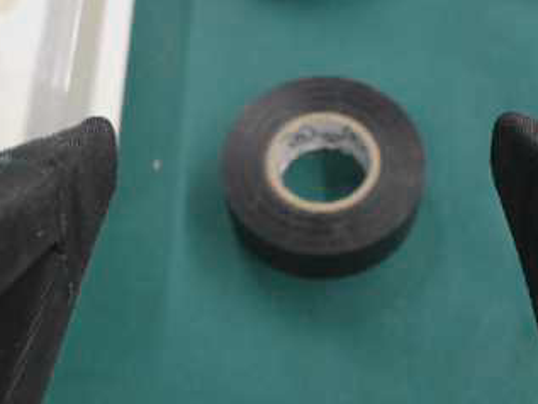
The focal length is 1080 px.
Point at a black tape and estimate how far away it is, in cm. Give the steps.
Position in the image: (326, 240)
Edges: (223, 177), (423, 177)
Size in the image = 423 - 223 = 200 px
Physical size ≈ 6.4 cm
Depth = focal length × physical size / size in the image = 1080 × 6.4 / 200 = 34.6 cm
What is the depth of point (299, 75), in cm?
39.1
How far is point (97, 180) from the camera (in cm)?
15.7
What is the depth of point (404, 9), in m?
0.406
